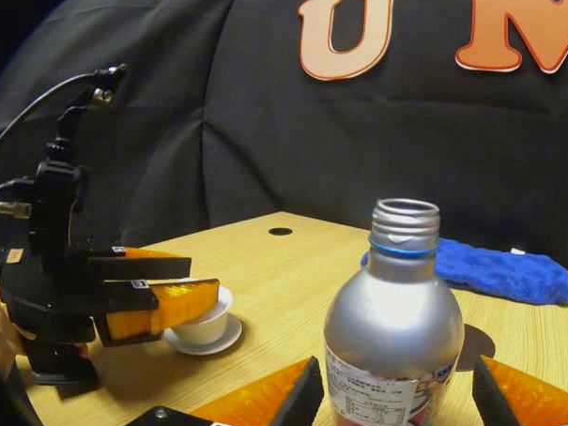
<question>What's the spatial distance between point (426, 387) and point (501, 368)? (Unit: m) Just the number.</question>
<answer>0.054</answer>
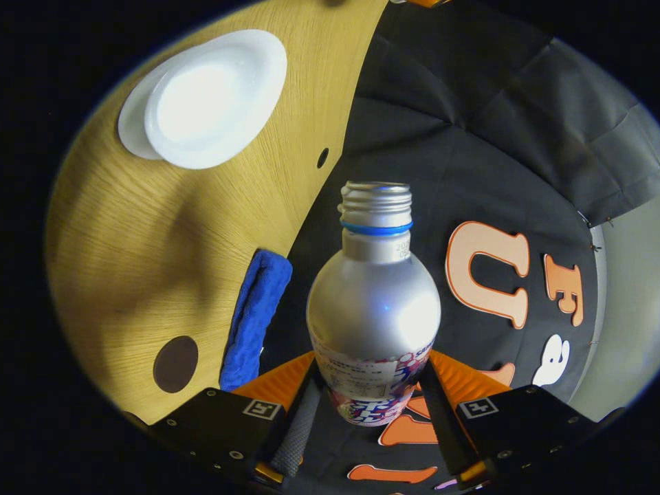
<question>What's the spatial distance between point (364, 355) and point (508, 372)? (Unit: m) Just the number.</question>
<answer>0.512</answer>
